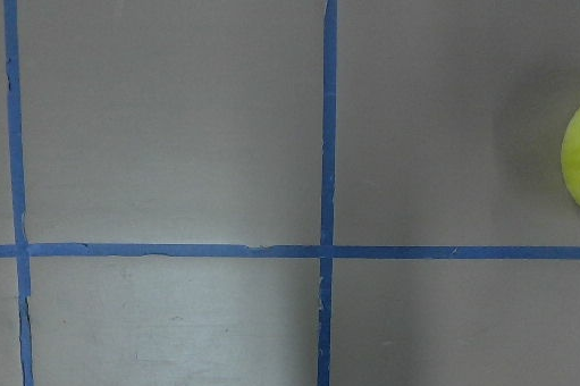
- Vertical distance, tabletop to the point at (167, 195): 0.0 inches
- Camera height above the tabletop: 16.3 inches
